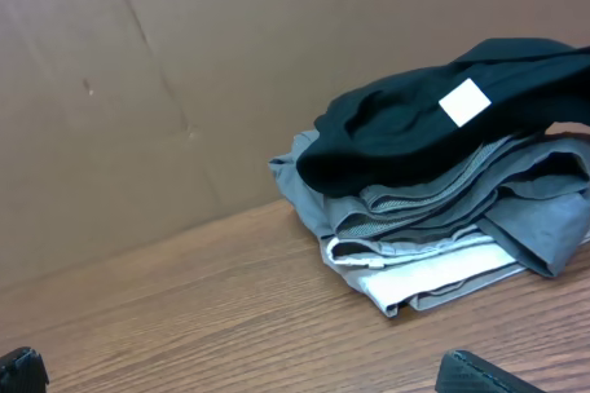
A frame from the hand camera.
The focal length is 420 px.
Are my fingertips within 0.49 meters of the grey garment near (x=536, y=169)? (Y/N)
Y

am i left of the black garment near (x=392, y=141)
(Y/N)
Y

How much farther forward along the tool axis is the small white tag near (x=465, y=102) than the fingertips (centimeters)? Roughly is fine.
about 24 centimeters

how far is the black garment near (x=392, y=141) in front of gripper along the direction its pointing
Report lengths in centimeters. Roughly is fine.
about 25 centimeters

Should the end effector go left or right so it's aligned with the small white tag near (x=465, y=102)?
right

